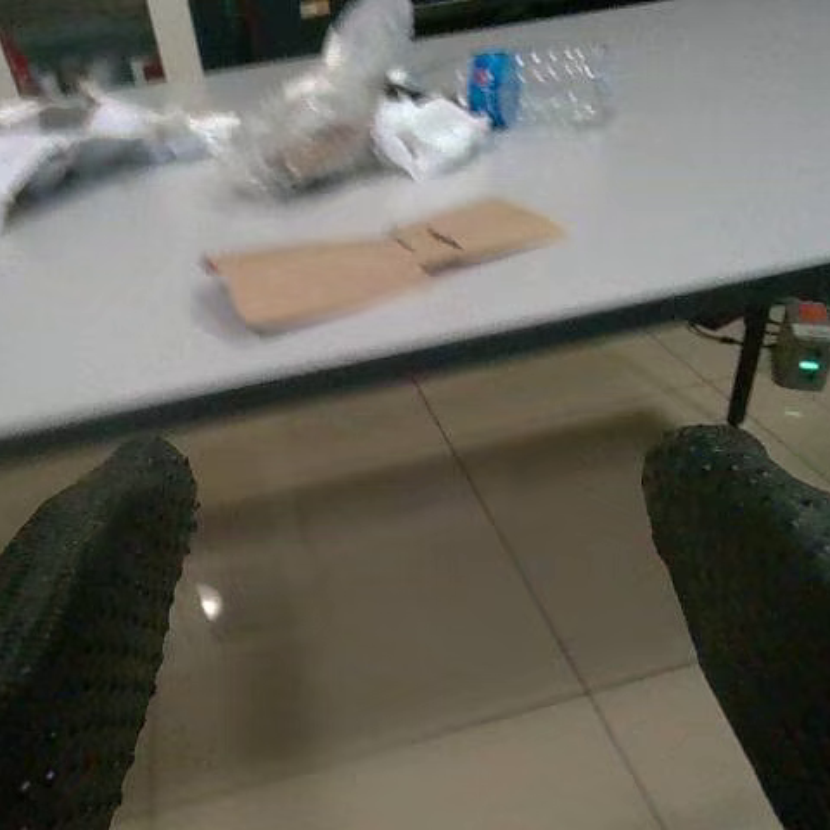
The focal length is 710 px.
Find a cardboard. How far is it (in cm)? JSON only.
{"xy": [300, 284], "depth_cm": 31.5}
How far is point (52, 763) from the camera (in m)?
0.062
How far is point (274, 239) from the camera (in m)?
0.376
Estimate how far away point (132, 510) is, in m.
0.080
